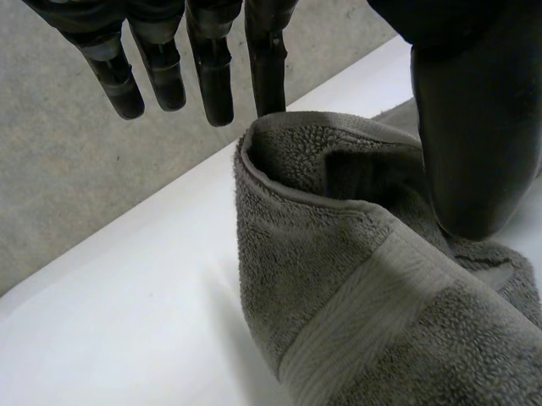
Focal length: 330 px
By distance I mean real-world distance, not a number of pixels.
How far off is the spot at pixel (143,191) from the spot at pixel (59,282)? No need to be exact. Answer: 24 cm.
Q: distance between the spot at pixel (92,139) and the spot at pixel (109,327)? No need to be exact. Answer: 43 cm.
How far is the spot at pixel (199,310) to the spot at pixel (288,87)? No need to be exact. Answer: 61 cm.
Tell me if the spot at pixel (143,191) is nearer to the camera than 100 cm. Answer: Yep.
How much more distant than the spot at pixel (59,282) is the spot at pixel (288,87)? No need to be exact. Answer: 24 cm.
